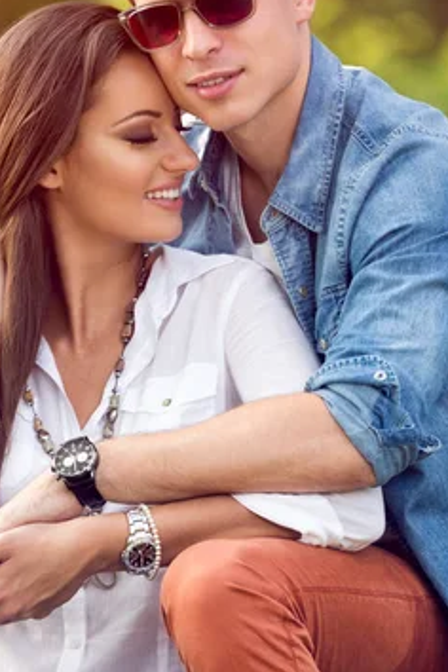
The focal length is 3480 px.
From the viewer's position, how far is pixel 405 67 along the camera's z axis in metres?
15.0

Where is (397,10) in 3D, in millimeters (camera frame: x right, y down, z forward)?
(736, -1380, 14759)

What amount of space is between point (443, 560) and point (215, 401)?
1.42 ft

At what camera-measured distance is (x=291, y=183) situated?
555 centimetres

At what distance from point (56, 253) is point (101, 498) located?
0.83 metres

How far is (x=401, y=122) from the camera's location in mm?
5428

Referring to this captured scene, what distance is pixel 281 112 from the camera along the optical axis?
19.0ft

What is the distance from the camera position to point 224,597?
439 cm

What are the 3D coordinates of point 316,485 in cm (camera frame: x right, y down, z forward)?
(13, 21, 483)

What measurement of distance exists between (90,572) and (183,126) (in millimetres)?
1273

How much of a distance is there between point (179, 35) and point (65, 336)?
51 cm

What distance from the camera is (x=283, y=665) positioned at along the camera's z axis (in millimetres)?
4376

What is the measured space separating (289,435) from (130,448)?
238 mm

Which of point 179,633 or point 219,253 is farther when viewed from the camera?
point 219,253

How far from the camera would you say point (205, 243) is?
5.95 metres

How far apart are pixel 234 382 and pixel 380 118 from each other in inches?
20.4

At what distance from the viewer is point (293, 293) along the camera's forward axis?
550cm

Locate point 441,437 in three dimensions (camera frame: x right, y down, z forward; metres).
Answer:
(0.32, 0.15, 5.18)

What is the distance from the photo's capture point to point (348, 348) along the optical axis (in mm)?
4956

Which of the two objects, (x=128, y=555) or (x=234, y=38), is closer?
(x=128, y=555)

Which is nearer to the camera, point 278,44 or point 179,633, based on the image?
point 179,633
